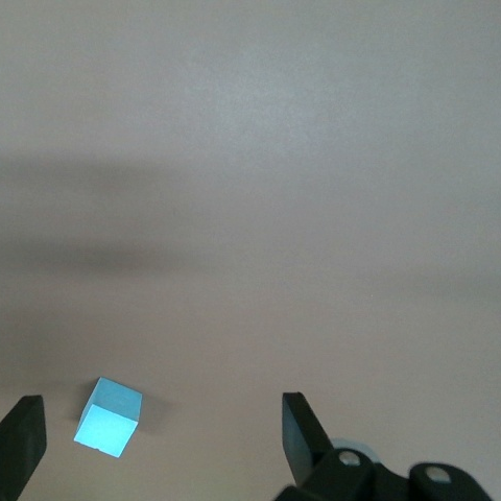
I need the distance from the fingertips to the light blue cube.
The Euclidean distance from the gripper fingertips to the light blue cube is 35.6 cm.
